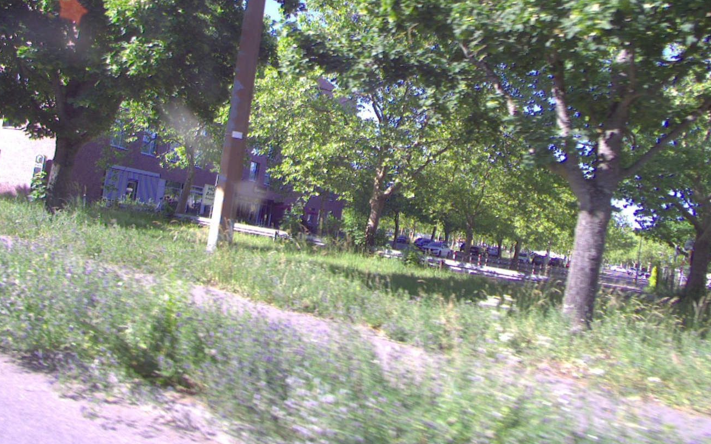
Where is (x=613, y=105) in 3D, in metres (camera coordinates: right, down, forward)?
(3.54, -1.56, 7.72)

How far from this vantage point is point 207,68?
36.8ft

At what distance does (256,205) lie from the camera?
2446 inches

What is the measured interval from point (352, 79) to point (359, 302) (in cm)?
313

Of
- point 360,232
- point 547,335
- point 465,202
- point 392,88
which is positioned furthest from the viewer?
point 465,202

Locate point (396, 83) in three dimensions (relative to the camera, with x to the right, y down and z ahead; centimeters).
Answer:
(61, -205, 834)

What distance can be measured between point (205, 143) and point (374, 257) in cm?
1523

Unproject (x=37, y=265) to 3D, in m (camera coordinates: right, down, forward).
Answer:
(-3.14, 0.41, 5.12)

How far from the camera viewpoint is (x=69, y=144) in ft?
42.8

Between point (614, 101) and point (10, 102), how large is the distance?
11897 millimetres

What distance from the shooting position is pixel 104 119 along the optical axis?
1296 centimetres

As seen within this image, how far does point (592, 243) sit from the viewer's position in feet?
25.1

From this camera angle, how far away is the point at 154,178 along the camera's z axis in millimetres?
44533

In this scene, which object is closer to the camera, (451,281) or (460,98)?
(460,98)

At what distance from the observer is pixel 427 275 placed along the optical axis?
65.3ft

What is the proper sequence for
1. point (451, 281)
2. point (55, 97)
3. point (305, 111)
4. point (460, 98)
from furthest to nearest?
point (305, 111) > point (451, 281) > point (55, 97) > point (460, 98)

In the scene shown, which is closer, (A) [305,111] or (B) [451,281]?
(B) [451,281]

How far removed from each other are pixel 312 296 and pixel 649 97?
17.0 feet

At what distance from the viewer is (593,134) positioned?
9.02 m

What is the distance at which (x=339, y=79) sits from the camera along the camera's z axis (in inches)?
309

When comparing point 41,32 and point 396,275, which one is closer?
point 41,32

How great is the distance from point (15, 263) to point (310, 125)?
1608cm

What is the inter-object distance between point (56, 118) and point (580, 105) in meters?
11.6
